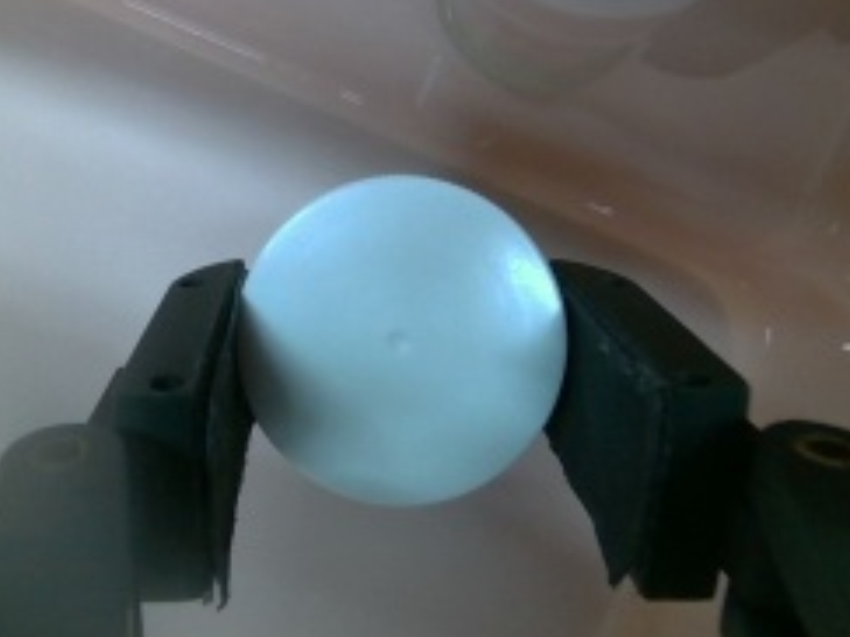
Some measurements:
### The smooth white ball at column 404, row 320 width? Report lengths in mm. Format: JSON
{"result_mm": 39}

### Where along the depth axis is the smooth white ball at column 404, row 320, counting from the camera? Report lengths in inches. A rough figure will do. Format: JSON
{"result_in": 4}

